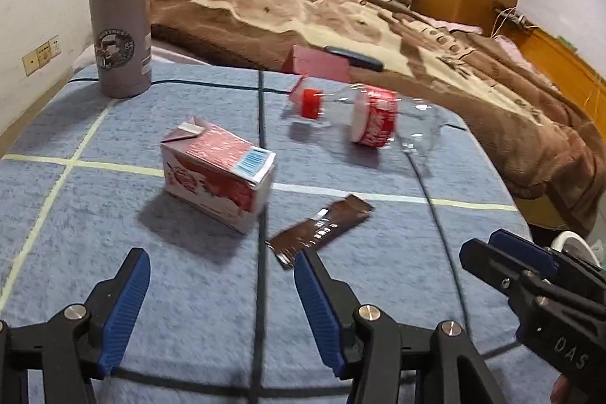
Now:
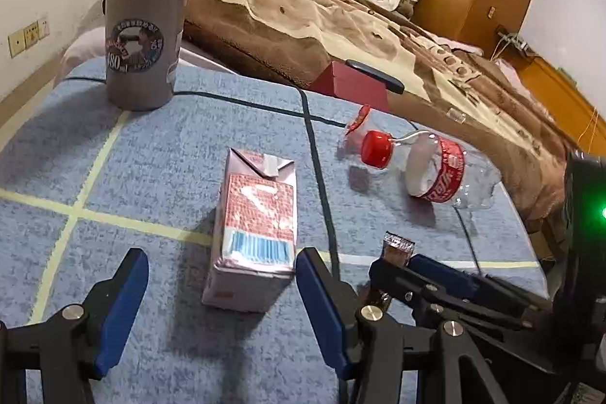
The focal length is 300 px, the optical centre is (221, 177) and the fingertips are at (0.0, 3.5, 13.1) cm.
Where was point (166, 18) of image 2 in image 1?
[134, 25]
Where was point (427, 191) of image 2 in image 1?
[363, 134]
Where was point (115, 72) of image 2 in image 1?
[103, 70]
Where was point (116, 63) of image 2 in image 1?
[103, 63]
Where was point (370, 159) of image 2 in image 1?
[304, 112]
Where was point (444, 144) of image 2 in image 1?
[372, 92]
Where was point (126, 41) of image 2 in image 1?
[107, 45]
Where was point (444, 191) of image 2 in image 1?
[379, 132]
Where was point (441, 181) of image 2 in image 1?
[373, 123]
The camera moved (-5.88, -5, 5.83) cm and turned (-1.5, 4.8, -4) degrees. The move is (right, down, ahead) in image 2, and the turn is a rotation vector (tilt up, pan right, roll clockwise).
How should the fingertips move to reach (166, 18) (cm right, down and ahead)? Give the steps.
Match in image 1: (134, 25)
Lens distortion: too large to triangulate
Depth ≈ 19.4 cm
Right of the camera ≈ -4.0 cm
Down from the camera ≈ -11.6 cm
From the fingertips = (right, down, depth) - fingertips = (-4.0, -11.6, 19.4) - (0.0, 3.5, 13.1) = (-4.0, -15.1, 6.3) cm
Would closing now pinch that exact spot? no
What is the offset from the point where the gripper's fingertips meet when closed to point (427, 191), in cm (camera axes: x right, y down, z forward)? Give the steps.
Match in image 1: (363, 134)
Lens distortion: too large to triangulate
Depth ≈ 20.5 cm
Right of the camera ≈ 17.1 cm
Down from the camera ≈ 1.1 cm
From the fingertips = (right, down, depth) - fingertips = (17.1, 1.1, 20.5) - (0.0, 3.5, 13.1) = (17.1, -2.4, 7.4) cm
Would closing now pinch that exact spot? no
